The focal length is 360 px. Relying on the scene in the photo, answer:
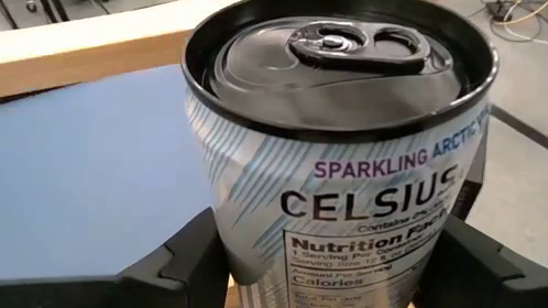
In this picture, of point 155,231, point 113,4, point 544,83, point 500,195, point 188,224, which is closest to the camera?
point 188,224

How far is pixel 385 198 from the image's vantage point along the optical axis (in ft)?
0.216

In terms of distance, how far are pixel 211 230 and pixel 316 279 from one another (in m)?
0.026

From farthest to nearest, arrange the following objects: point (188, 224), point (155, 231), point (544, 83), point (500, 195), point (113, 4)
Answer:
1. point (113, 4)
2. point (544, 83)
3. point (500, 195)
4. point (155, 231)
5. point (188, 224)

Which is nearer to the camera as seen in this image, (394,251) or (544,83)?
(394,251)

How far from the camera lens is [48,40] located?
95mm

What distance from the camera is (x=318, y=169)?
0.061 meters

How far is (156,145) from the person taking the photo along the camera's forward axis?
314 millimetres

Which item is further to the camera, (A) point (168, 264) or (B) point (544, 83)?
(B) point (544, 83)

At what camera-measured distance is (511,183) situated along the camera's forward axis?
1.293m

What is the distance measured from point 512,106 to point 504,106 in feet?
0.112

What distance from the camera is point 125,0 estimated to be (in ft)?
8.788

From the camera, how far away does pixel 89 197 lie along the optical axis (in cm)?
27.9

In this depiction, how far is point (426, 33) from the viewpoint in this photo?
0.080 meters

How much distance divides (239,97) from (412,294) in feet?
0.214

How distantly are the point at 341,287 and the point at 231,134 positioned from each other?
0.043m

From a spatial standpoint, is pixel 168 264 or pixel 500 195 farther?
pixel 500 195

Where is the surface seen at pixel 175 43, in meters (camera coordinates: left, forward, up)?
(0.026, 0.096, 0.030)

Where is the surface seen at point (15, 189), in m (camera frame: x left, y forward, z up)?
(0.206, 0.290, -0.029)

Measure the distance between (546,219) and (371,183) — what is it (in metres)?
1.450

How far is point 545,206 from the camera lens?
47.59 inches

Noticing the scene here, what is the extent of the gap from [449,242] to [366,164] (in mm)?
33

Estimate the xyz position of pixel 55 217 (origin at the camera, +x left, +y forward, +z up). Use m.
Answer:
(0.162, 0.267, -0.047)
